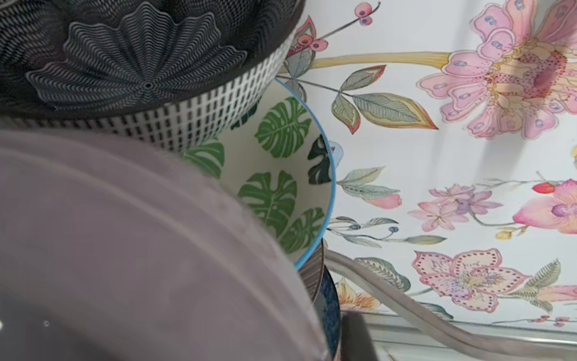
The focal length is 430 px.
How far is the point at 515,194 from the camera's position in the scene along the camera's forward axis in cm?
44.7

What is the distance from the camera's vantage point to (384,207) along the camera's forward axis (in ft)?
1.667

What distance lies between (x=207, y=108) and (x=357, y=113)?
289mm

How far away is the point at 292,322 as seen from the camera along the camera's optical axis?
0.072m

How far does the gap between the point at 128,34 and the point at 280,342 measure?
13.9cm

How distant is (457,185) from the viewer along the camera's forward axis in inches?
17.82

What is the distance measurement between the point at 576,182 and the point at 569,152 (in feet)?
0.161

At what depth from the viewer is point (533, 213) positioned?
468 millimetres

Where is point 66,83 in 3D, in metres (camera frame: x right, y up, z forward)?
(-0.081, 0.034, 0.158)

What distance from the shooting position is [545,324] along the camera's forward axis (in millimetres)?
667

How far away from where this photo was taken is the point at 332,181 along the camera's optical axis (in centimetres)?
19.7

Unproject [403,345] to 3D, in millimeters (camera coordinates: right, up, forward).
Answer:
(185, -235, 725)

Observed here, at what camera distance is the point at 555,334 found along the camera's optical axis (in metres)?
0.674

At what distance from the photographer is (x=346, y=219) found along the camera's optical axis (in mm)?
542

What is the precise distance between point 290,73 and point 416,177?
186 millimetres

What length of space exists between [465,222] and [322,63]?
27.5cm

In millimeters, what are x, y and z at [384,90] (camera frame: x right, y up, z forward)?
(84, 75, 361)
